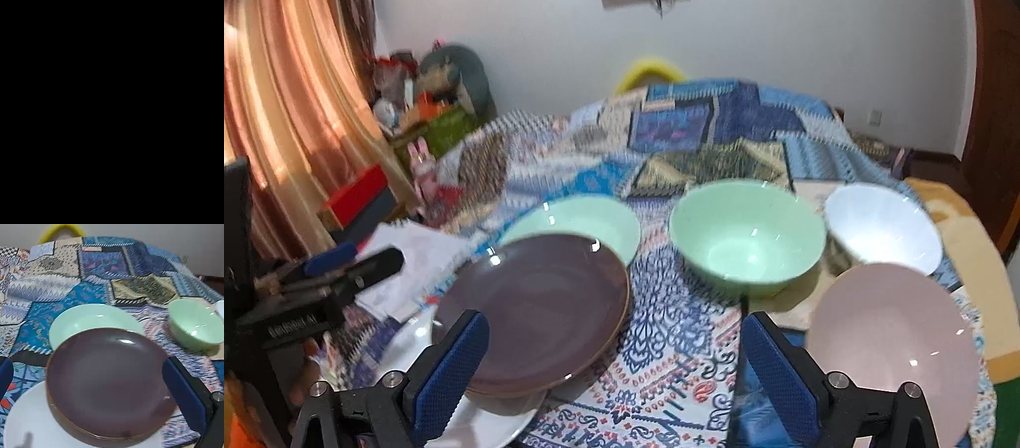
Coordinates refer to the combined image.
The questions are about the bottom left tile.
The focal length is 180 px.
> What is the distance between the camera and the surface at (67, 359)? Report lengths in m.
0.251 m.
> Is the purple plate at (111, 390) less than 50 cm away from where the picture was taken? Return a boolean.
True
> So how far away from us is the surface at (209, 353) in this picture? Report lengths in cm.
31.7 cm.
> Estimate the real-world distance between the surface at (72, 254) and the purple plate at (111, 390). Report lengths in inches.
23.7 in.
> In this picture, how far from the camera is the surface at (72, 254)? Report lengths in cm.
65.8 cm.
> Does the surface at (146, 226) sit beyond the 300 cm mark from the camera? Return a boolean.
False
